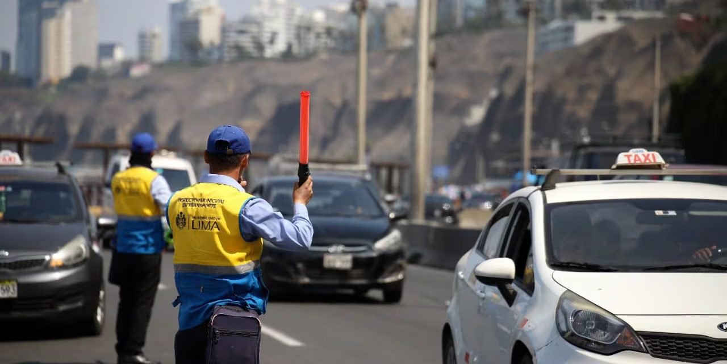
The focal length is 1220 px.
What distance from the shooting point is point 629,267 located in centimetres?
611

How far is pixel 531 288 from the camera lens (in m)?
6.05

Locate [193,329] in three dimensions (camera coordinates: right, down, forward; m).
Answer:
(-0.73, 0.63, 5.25)

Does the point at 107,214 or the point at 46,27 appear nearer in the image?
the point at 46,27

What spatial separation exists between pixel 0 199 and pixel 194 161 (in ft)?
102

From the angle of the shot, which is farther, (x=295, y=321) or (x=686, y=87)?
(x=686, y=87)

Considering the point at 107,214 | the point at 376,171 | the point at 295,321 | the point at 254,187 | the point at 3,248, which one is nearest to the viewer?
the point at 3,248

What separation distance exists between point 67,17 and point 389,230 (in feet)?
38.8

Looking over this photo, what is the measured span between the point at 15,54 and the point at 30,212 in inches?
246

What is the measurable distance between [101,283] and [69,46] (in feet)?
137

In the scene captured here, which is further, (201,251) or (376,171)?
(376,171)

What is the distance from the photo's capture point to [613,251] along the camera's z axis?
632 cm

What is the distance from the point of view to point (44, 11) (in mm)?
14852

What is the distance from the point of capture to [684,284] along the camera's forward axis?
5.68 m

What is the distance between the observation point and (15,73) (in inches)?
927

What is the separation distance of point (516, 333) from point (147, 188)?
4260 mm

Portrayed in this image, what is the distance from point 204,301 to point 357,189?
11242 mm

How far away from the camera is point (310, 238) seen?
518cm

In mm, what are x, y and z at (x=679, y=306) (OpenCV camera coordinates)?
(1414, 555, 5449)

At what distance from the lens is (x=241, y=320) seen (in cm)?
505

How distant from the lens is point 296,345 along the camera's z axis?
432 inches

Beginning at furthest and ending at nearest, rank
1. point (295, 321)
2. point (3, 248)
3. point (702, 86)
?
point (702, 86)
point (295, 321)
point (3, 248)

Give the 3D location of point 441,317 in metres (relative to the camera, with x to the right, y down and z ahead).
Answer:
(0.88, 1.53, 13.79)
